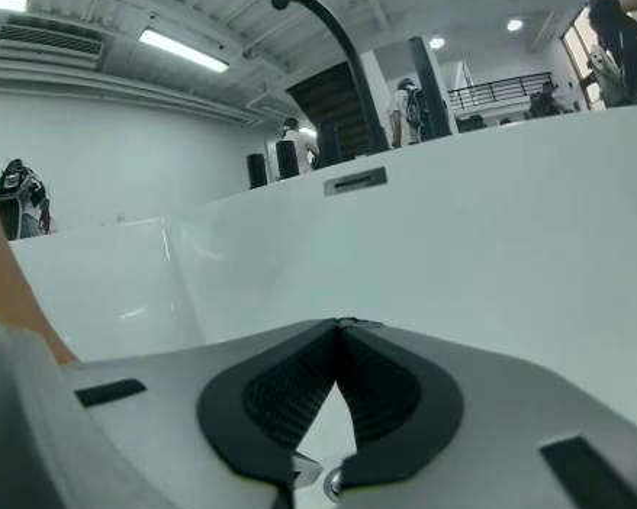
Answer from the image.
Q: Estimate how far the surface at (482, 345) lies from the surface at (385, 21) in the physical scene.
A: About 325.5 cm.
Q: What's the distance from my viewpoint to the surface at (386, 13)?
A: About 166.1 cm.
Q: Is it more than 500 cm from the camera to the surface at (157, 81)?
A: No.
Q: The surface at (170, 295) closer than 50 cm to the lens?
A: No.
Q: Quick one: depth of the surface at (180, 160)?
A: About 296.3 cm.
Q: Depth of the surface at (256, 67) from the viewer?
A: About 252.2 cm.
